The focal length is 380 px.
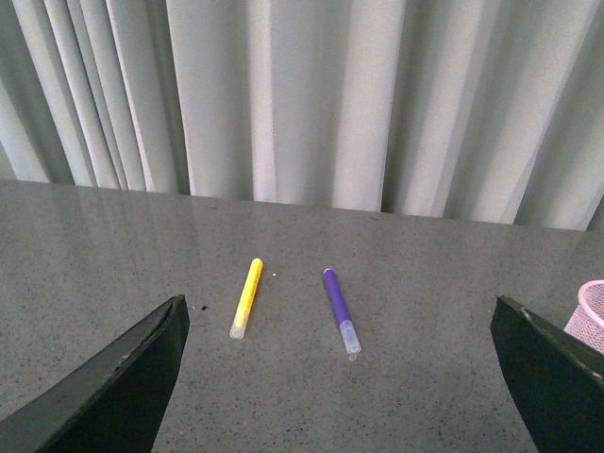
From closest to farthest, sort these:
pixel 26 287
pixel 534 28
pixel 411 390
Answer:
pixel 411 390 < pixel 26 287 < pixel 534 28

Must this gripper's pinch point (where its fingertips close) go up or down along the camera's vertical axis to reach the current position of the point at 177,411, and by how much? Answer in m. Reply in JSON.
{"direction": "down", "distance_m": 0.139}

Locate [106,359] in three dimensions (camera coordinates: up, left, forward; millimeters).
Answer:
(-25, 38, 73)

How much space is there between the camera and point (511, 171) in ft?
2.008

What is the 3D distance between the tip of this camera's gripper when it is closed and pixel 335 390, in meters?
0.290

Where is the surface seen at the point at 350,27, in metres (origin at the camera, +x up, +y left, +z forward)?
(0.289, -0.069, 0.530)

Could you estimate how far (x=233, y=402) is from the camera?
0.343m

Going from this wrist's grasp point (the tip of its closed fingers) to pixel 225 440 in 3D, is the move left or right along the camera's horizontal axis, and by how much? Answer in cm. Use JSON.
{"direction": "left", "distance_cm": 7.3}

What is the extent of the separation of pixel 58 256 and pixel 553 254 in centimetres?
73.7

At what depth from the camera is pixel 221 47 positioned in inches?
22.41

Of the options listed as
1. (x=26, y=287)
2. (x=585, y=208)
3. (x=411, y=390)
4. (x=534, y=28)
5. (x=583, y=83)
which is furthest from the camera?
(x=585, y=208)

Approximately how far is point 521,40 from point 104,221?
2.253 feet

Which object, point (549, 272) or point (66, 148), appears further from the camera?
point (66, 148)

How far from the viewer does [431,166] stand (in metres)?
0.617

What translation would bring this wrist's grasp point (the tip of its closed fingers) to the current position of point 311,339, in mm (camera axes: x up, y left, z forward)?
(-96, -2, 312)

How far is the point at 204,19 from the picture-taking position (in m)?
0.538

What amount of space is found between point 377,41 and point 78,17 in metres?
0.426

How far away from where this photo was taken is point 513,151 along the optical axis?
596 millimetres

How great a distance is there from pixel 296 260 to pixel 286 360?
0.180 m

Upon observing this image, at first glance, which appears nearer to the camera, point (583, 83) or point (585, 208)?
point (583, 83)

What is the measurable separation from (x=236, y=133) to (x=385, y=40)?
283mm

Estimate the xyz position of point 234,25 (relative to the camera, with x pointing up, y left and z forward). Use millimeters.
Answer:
(309, 101, 560)

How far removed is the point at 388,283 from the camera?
0.504 metres

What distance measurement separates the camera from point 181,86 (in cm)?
57.9

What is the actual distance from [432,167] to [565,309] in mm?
277

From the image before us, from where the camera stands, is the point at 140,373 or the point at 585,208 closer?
the point at 140,373

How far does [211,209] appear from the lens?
0.663 metres
